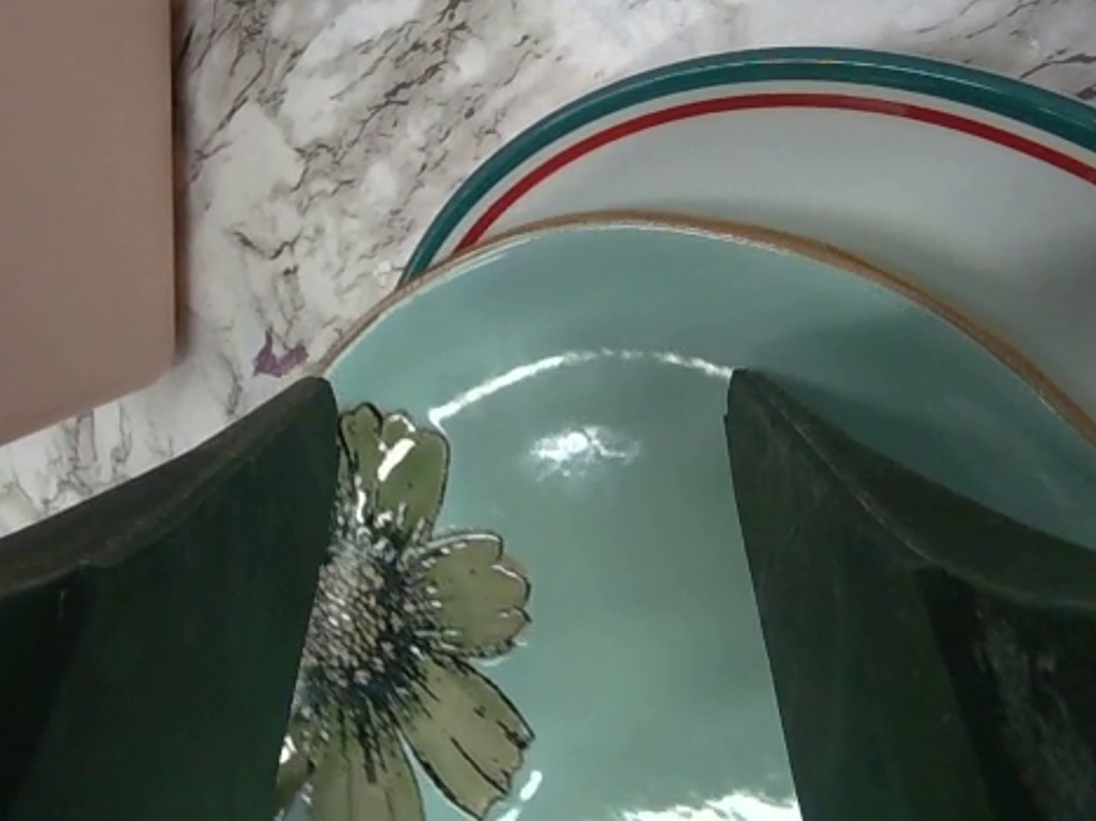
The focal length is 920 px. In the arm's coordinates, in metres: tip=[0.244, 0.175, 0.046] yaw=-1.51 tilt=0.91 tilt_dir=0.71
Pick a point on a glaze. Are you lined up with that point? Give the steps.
Glaze: pixel (679, 484)
Going straight down, the gripper lands at: (601, 371)
Offset right in the image ≈ 0.013 m
Offset up in the image ≈ -0.021 m
Image right, in the arm's axes = (cos(yaw), sin(yaw)) = (cos(-1.51), sin(-1.51)) = (0.061, -0.998)
Image up, in the arm's axes = (-sin(yaw), cos(yaw)) = (0.998, 0.061)
Move = offset right * image right + offset up * image up = 0.013 * (0.061, -0.998) + (-0.021) * (0.998, 0.061) = (-0.020, -0.014) m
New position = tip + move = (0.244, 0.175) + (-0.020, -0.014) = (0.224, 0.161) m
Distance to move = sqrt((-0.020)^2 + (-0.014)^2) = 0.024 m
Lined up (within 0.02 m)? 0.024 >= 0.02, so no
